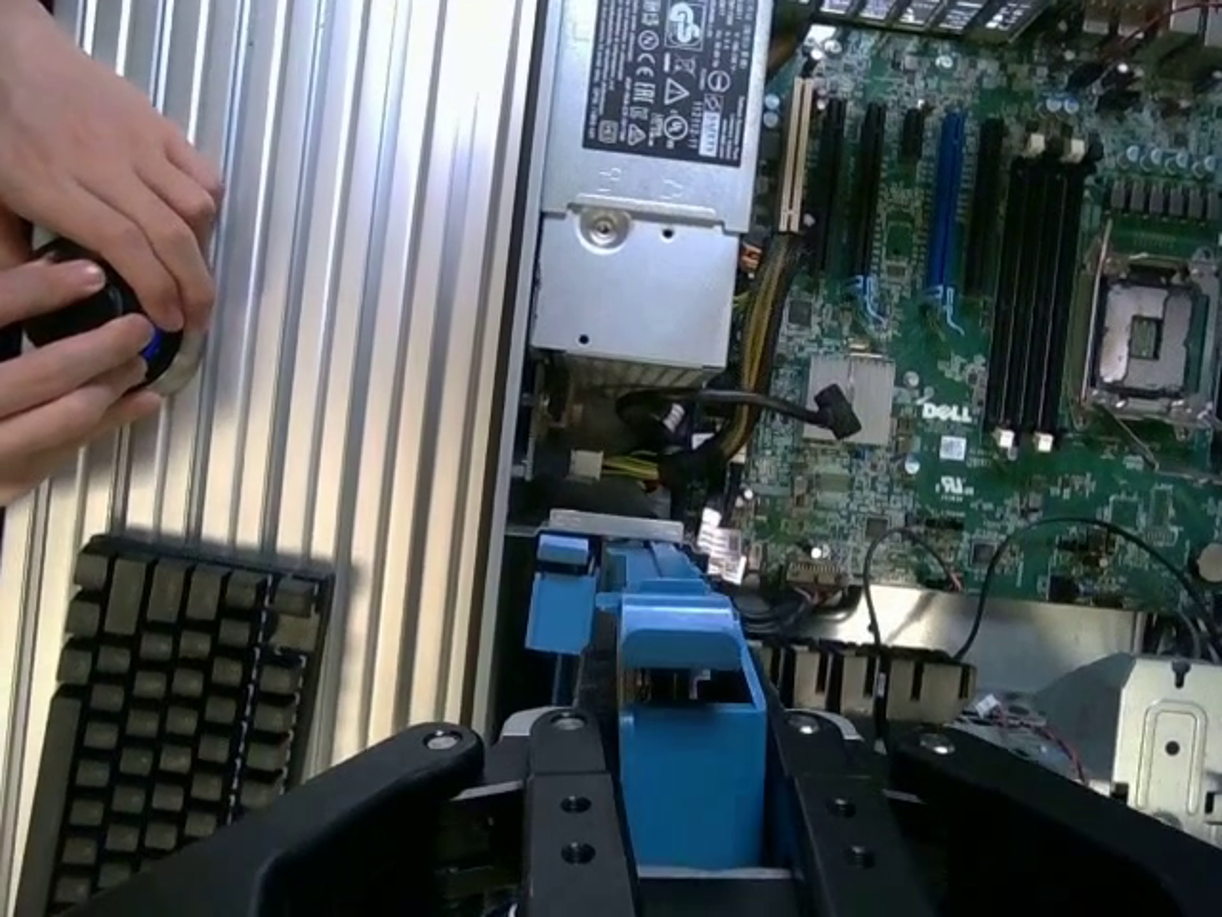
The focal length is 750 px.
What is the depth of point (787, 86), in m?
0.381
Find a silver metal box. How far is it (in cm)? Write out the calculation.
Position in the image: (659, 77)
Edge pixels: (545, 178), (750, 198)
Apparent span = √((750 − 545)² + (198 − 178)²) = 206 px
Real span ≈ 6.5 cm
Distance from the camera = focal length × real span ÷ apparent span = 750 × 6.5 ÷ 206 = 23.7 cm
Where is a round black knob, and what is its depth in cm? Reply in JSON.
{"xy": [111, 300], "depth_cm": 34.6}
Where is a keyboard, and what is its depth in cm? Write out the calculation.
Position in the image: (193, 650)
Edge pixels: (49, 723), (301, 765)
Apparent span = √((301 − 49)² + (765 − 723)²) = 255 px
Real span ≈ 12.4 cm
Distance from the camera = focal length × real span ÷ apparent span = 750 × 12.4 ÷ 255 = 36.5 cm
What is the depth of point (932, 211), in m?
0.387
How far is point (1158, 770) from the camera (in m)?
0.313
